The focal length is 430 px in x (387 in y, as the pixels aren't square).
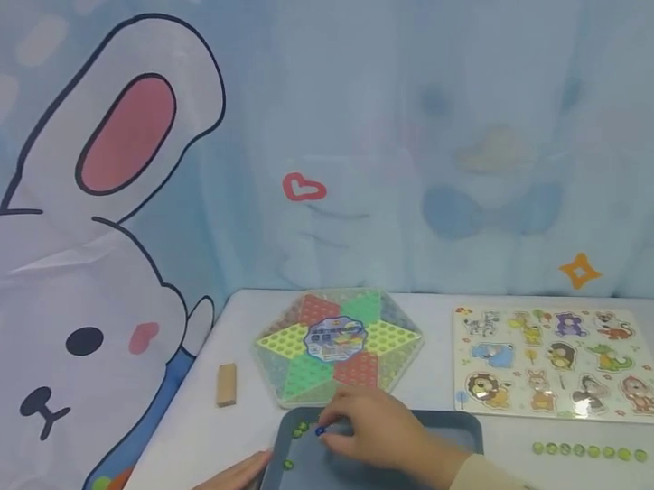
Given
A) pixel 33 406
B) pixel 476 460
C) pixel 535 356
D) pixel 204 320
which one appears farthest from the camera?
pixel 204 320

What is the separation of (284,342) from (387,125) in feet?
1.39

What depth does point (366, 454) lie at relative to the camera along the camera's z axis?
1.543 feet

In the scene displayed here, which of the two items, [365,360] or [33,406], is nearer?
[33,406]

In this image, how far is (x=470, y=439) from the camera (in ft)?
1.79

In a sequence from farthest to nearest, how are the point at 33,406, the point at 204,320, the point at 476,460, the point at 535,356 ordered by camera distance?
the point at 204,320, the point at 535,356, the point at 33,406, the point at 476,460

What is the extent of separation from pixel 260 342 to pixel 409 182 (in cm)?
38.8

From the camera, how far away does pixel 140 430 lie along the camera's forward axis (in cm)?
63.8

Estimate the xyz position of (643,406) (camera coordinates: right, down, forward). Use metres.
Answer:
(0.433, 0.247, 0.532)

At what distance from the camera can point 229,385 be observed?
2.276ft

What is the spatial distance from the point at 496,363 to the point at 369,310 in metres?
0.24

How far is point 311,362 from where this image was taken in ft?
2.29

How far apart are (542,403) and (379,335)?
0.27 metres

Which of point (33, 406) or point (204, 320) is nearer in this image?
point (33, 406)

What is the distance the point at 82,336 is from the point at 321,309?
36.6cm

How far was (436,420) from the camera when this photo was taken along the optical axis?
580mm

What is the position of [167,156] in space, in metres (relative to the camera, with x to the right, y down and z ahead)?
(-0.209, -0.131, 0.618)

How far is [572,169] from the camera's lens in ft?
1.87

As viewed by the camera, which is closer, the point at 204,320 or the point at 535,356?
the point at 535,356

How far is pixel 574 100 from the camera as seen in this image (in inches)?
19.52

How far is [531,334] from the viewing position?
0.67m

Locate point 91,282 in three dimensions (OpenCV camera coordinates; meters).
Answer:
(-0.275, 0.050, 0.551)

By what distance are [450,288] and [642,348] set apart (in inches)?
12.73
